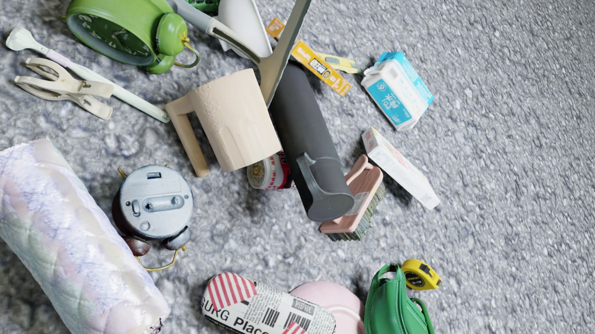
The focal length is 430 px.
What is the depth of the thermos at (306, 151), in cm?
56.1
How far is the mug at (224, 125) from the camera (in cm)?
52.3
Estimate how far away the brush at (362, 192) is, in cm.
65.8
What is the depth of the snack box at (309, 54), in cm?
64.9
